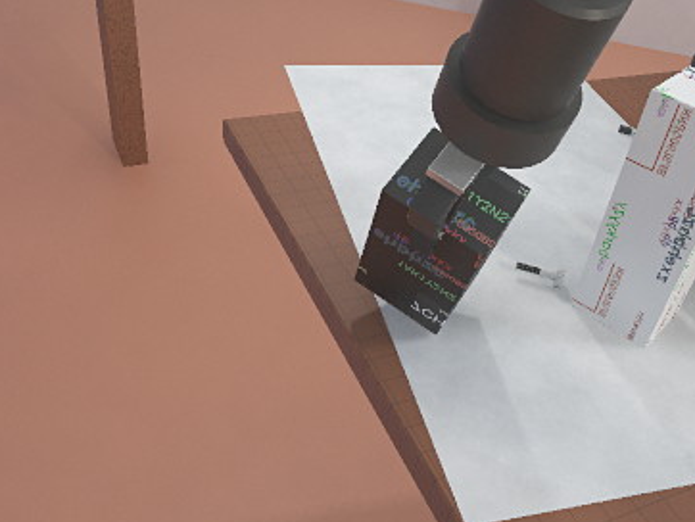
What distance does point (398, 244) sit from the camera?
0.524 metres

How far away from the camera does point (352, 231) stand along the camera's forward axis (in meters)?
0.691

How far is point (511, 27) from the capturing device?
14.10 inches

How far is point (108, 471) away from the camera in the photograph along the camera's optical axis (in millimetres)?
1275

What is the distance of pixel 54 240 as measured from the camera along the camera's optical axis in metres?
1.725

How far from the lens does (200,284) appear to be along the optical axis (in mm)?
1654

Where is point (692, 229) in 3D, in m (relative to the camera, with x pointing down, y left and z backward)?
(-0.023, -0.246, -0.533)

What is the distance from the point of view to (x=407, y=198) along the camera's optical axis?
48.7 centimetres

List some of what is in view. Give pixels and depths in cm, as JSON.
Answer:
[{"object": "box", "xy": [671, 200], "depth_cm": 53.6}]

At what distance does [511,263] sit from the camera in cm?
67.5
